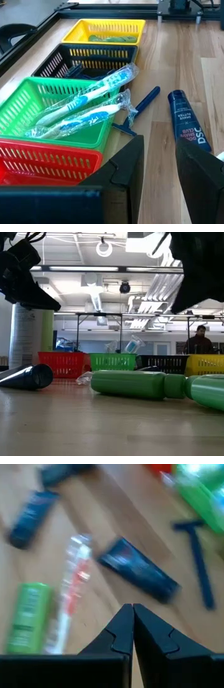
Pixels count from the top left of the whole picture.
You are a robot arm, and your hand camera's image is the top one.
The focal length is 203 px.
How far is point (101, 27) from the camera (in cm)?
46.3
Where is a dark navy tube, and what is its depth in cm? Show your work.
Location: (188, 120)
Edges: (173, 130), (196, 119)
Size in the image = √((196 - 173)² + (130 - 119)²) = 25 px
True size ≈ 3.6 cm
Depth = focal length × true size / size in the image = 203 × 3.6 / 25 = 29.2 cm
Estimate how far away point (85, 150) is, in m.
0.206
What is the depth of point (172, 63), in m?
0.420
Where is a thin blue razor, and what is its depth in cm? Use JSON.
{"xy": [139, 107], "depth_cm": 32.0}
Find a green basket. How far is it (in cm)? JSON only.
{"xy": [35, 108], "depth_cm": 31.7}
